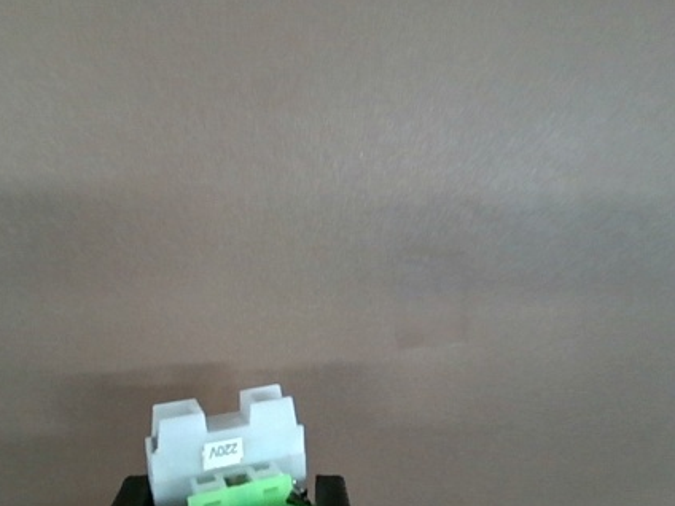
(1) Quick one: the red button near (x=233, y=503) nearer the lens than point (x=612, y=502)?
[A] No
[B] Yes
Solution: [B] Yes
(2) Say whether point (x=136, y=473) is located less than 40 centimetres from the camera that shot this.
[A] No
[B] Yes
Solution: [B] Yes
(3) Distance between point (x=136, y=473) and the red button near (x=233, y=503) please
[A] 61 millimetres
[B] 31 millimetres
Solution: [A] 61 millimetres
